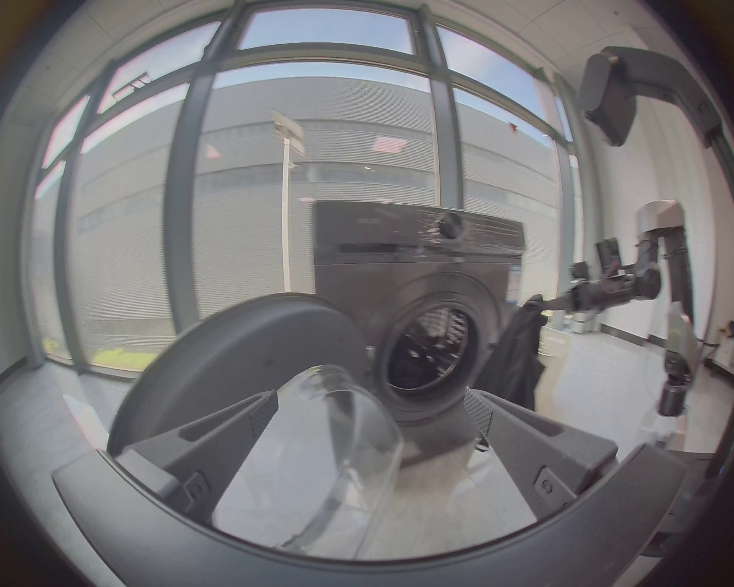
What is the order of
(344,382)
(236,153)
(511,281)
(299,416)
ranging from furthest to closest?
(236,153), (511,281), (344,382), (299,416)

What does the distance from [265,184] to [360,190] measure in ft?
1.677

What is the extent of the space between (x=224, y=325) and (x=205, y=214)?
1118 millimetres

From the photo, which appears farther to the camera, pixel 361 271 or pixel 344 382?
pixel 361 271

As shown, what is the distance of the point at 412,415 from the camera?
0.511 meters

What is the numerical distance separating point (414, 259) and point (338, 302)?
0.602 feet

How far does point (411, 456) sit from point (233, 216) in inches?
52.54

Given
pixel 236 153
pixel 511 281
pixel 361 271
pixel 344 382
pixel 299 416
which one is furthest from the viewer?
pixel 236 153

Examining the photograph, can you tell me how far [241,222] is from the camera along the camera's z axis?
90.6 centimetres

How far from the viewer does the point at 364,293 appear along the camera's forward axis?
406 mm

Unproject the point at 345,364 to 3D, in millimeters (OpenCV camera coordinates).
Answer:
(-33, 110, 294)

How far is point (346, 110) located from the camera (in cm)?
88.1

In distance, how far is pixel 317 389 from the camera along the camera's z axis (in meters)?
0.215

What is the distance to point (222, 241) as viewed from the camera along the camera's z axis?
910 mm

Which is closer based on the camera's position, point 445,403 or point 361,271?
point 361,271

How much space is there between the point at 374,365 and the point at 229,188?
3.651ft

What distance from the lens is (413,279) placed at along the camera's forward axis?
0.425 m

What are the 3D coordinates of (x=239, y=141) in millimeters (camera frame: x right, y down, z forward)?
(-703, -844, 814)

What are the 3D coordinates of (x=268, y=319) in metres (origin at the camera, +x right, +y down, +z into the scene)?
(-0.083, 0.023, 0.157)

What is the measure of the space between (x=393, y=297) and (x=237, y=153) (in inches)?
45.57

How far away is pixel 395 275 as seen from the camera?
1.351 ft

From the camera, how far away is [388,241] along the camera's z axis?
1.259ft
